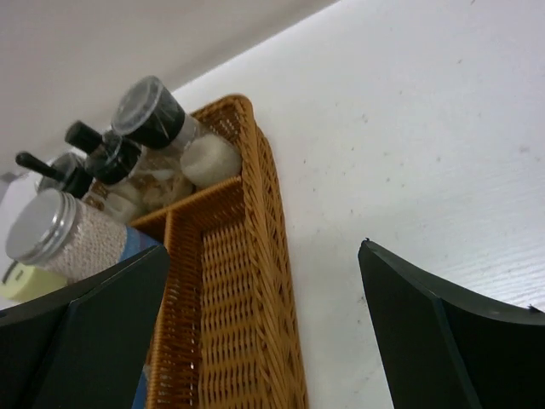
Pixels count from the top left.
### Work out which of pixel x=15, y=121 and pixel x=21, y=354 is closer to the camera. Format: JSON
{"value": "pixel x=21, y=354"}

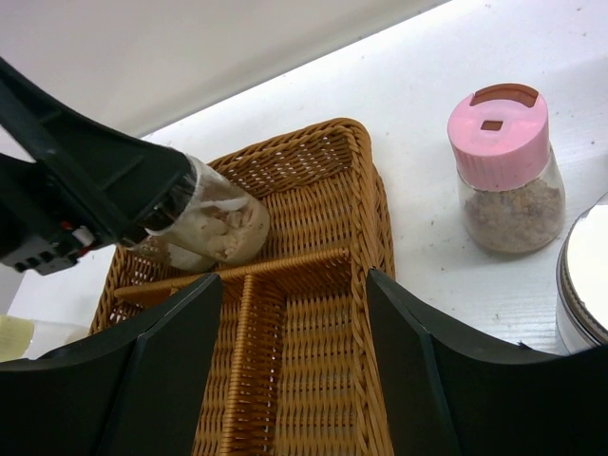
### Work out which of pixel x=86, y=103 and pixel x=500, y=18 is closer to the camera. Format: JSON
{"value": "pixel x=500, y=18"}

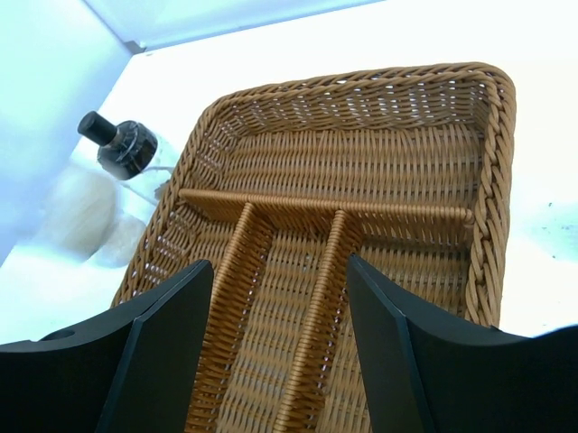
### Work out which of pixel x=47, y=59 and pixel x=564, y=67 is closer to the camera. Format: JSON
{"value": "pixel x=564, y=67"}

